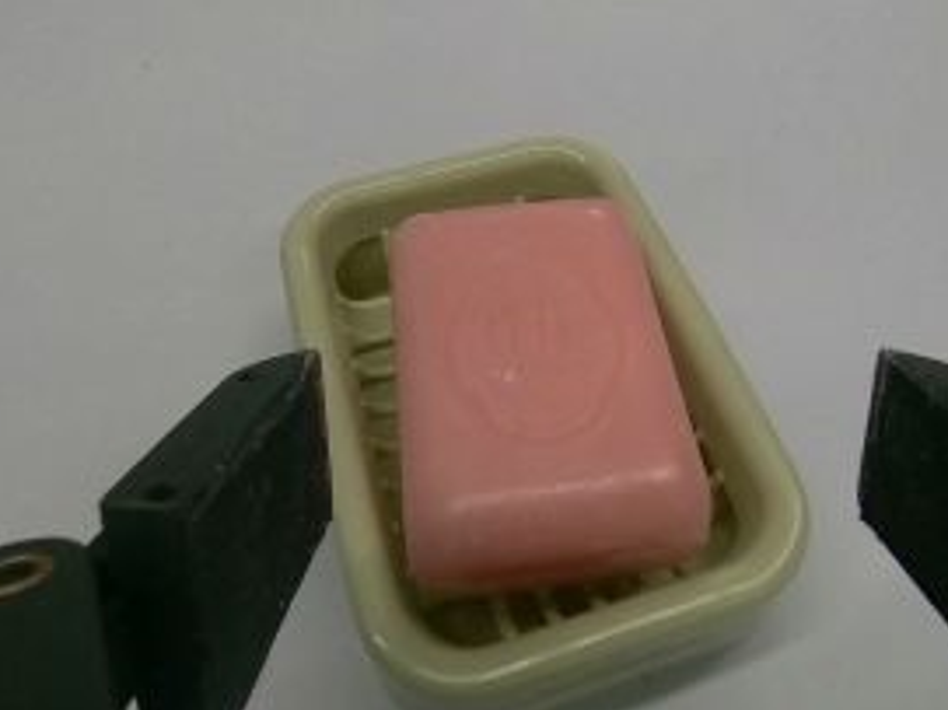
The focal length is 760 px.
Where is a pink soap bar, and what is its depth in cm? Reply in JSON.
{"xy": [554, 470], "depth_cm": 12.9}
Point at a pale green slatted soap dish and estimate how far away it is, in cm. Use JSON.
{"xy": [491, 659], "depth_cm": 12.2}
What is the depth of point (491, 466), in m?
0.130
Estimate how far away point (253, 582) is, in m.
0.077
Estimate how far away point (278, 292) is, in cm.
20.4
